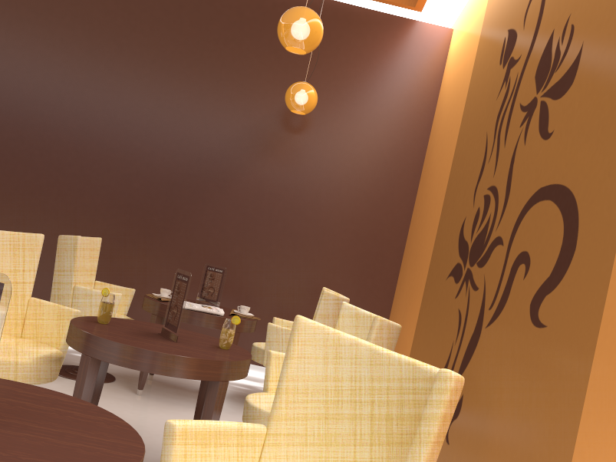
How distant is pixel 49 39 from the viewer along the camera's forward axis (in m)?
6.37

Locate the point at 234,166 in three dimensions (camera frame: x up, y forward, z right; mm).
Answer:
(635, 6693, -721)

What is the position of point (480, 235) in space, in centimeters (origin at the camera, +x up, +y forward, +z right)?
(-2, 386, 98)

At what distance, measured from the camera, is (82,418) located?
5.54ft

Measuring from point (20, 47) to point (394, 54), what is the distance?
11.6 feet

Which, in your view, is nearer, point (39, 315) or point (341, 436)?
point (341, 436)

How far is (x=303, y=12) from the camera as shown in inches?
169

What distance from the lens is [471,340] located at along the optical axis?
355cm

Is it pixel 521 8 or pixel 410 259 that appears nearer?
pixel 521 8

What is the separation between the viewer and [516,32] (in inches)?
162

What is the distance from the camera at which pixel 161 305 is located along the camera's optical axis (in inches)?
190

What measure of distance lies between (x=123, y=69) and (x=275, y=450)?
5307 mm

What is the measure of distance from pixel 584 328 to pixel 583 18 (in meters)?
1.47

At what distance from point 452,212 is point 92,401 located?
2690 mm

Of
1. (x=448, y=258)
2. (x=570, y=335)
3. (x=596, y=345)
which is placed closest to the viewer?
(x=596, y=345)

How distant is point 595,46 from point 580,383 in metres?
1.38

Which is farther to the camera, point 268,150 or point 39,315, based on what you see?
point 268,150

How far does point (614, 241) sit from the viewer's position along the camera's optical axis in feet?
7.05

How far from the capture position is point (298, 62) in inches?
267

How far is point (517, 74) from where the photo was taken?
387 cm

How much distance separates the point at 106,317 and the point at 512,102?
8.10 ft

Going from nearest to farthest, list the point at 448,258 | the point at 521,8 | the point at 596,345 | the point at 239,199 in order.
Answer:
the point at 596,345 < the point at 521,8 < the point at 448,258 < the point at 239,199

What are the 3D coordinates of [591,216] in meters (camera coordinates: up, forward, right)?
(0.05, 2.37, 0.99)
